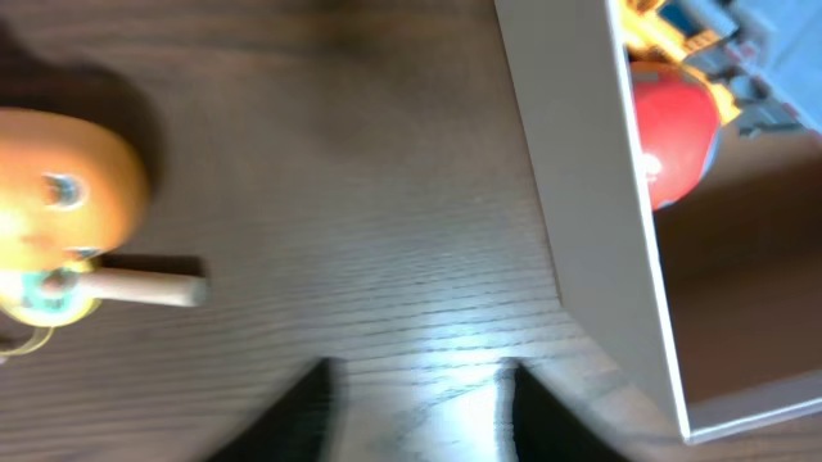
[request] How much approach distance remains between the fingertips and the wooden handle?
[reply] 9.9 centimeters.
[request] Exercise: find the lateral displacement from the fingertips to the wooden handle.
[reply] Left by 14.6 centimeters.
